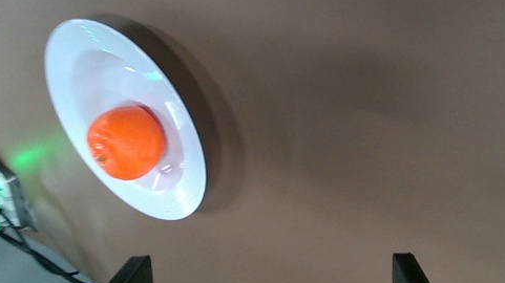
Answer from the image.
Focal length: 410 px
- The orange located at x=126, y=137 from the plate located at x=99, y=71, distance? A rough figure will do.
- ~0.08 metres
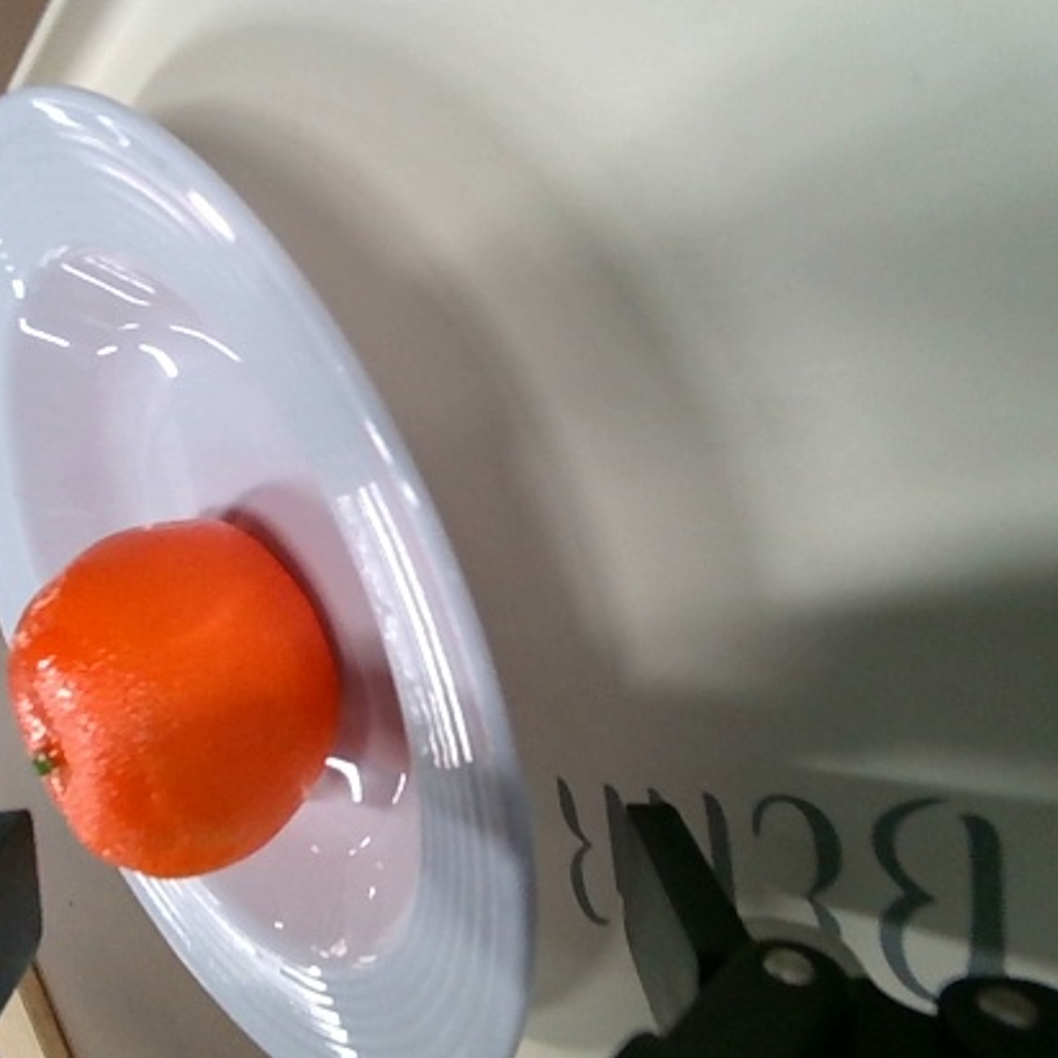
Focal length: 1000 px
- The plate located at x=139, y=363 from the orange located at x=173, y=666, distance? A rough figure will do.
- ~0.07 metres
